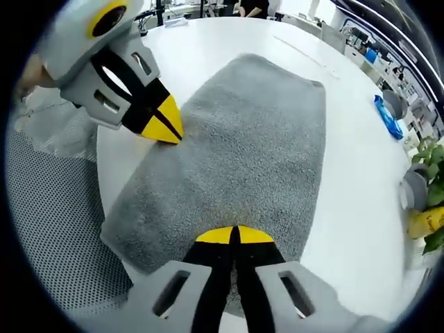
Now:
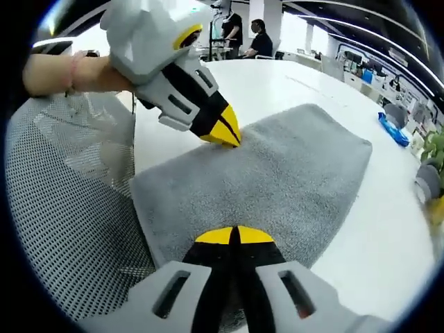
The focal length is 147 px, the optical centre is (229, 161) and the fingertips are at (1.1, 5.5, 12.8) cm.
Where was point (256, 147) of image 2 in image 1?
[205, 131]
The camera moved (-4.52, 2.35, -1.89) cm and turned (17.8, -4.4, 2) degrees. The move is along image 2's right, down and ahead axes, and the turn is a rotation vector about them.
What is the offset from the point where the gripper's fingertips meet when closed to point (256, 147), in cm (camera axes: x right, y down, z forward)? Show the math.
Same point in image 1: (205, 131)
Lens distortion: small
Corrected for the turn = (205, 131) rotated by (-17.8, 4.4, -2) degrees = (217, 178)
Shift in x = 217 - 256 = -39 px
Pixels from centre = 217 - 229 = -12 px
Depth = (focal length · move right - pixels from centre · move ahead) / shift = (147 · (-4.52) - (-12) · (-1.89)) / (-39) = (-664.44 - 22.68) / (-39) = -687.12 / (-39) = 17.6 cm
Right of the camera = (x - centre x) · depth / focal length = (256 - 229) · 17.6 / 147 = 3.2 cm
Down from the camera = (y - centre y) · depth / focal length = (147 - 161) · 17.6 / 147 = -1.7 cm
From the fingertips = (right, down, depth) - fingertips = (3.2, -1.7, 17.6) - (1.1, 5.5, 12.8) = (2.1, -7.2, 4.8) cm
If I closed now, would that point be between the fingertips? no
